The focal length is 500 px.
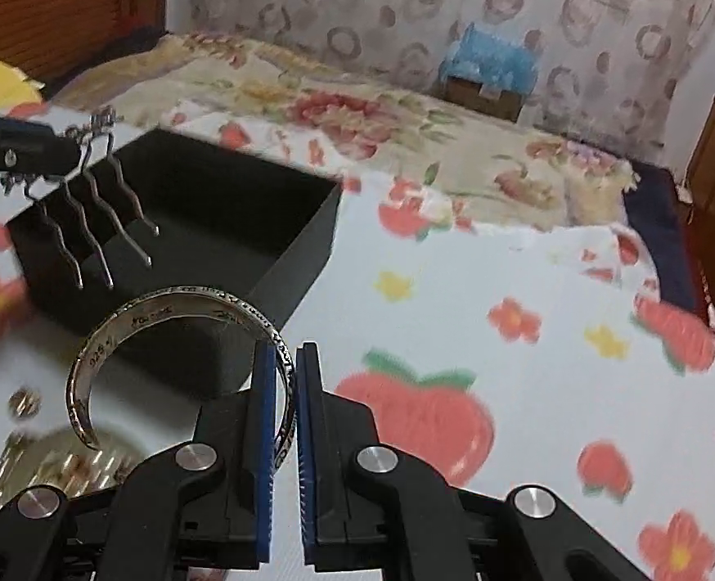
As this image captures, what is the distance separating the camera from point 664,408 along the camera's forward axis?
0.847ft

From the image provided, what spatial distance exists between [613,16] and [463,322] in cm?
192.6

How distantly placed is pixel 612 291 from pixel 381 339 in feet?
0.608

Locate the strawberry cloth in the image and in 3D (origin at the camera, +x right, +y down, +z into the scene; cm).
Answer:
(411,420), at (2.7, 6.1, 23.3)

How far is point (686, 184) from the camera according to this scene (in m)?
1.857

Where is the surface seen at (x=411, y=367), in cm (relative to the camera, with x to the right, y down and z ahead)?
(2.8, 3.9, 25.7)

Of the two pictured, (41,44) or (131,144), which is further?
(41,44)

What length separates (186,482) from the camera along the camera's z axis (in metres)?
0.073

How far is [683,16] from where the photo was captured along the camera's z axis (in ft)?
4.760

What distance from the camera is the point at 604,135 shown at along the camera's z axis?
185.0cm

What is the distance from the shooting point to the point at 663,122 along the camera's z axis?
5.702 feet

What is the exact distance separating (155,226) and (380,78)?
6.381 ft

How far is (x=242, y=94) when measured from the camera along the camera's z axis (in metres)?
1.157

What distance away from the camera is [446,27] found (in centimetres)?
183.2

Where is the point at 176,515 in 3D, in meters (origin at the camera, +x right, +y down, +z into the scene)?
(-0.026, 0.035, 0.067)

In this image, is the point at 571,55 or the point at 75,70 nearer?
the point at 75,70

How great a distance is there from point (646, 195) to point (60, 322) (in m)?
1.294

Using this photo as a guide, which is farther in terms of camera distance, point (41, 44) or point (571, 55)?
point (571, 55)
